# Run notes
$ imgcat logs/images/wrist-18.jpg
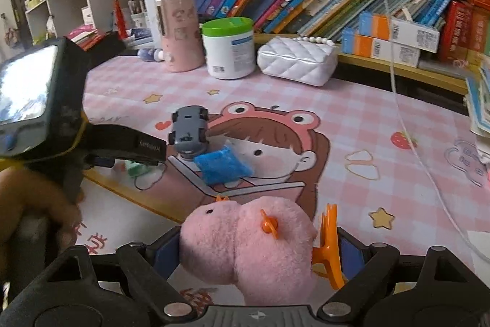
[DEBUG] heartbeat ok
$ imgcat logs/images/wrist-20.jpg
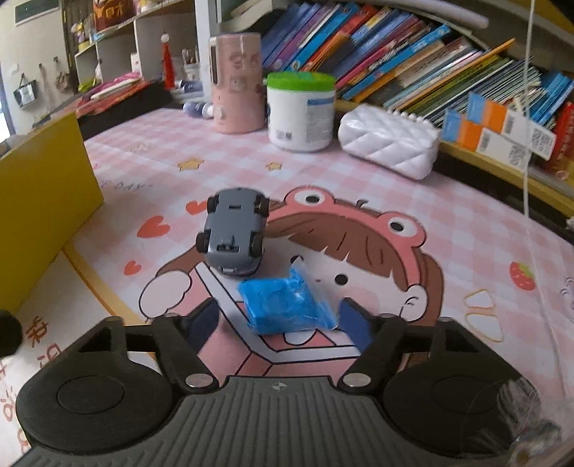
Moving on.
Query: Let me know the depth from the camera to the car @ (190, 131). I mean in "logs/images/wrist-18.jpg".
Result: About 29.4 centimetres.
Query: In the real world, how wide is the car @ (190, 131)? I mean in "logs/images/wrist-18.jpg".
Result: My estimate is 4.2 centimetres.
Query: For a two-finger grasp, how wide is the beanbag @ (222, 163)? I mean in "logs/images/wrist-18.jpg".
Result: 4.6 centimetres or so.
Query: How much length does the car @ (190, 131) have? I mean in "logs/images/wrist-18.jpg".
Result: close to 6.4 centimetres
